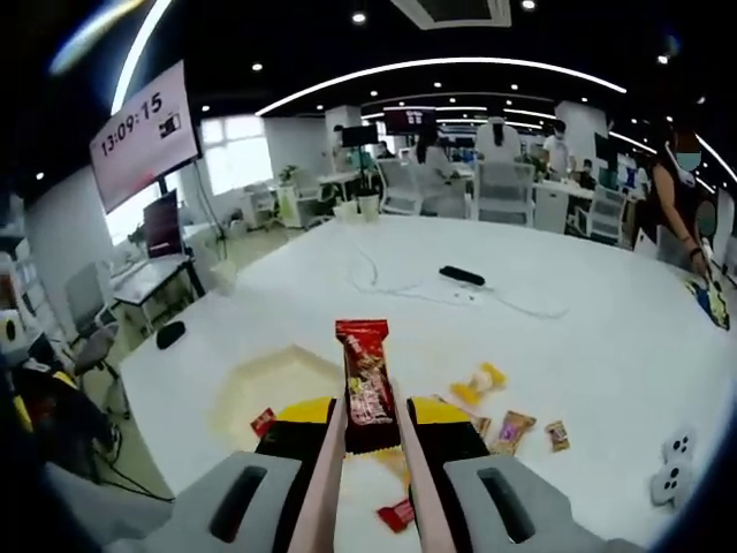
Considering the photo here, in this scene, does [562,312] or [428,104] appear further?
[428,104]

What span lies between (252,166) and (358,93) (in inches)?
116.65

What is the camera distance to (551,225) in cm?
205.5

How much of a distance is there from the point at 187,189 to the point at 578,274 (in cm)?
509.7

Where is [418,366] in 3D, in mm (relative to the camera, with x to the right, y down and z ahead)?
(70, 123, 353)

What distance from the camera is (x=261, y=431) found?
25.7cm

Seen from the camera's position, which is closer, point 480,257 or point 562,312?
point 562,312

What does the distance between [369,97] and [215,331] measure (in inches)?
248.94

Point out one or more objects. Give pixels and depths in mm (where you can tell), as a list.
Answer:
- red snack bar [366,386]: 124 mm
- black remote [466,275]: 540 mm
- white toy [670,467]
- cream hexagonal tray [267,378]: 349 mm
- small red snack [264,422]

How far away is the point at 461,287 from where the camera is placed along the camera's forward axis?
0.53 meters

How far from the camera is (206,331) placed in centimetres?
47.6

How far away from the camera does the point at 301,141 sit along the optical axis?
16.708ft

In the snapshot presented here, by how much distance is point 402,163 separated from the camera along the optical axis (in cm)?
180.0

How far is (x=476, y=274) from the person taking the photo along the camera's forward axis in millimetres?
539

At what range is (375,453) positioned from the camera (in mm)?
240

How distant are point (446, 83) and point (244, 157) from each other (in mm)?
4547

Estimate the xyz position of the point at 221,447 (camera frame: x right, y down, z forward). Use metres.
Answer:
(-0.212, 0.227, 0.237)

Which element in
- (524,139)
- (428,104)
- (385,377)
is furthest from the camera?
(428,104)
